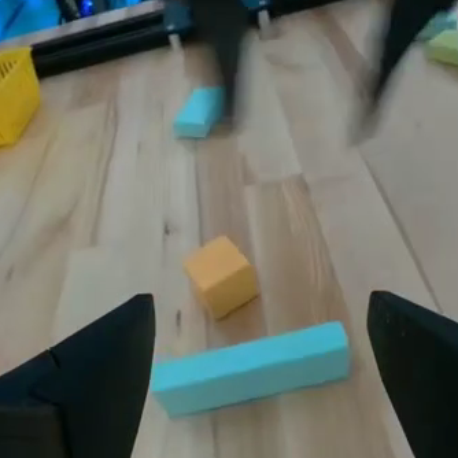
Does the orange cube at (x=221, y=274) have a width larger than 0.58 inches? Answer yes or no.
Answer: Yes.
Can you tell how far the orange cube at (x=221, y=274) is from the camera? Measure in inches. Tell me briefly.
Answer: About 9.4 inches.
Using depth, how far is the orange cube at (x=221, y=274) from the bar at (x=248, y=366)? Measure in inches. Tell me briefly.
Answer: Roughly 2.2 inches.
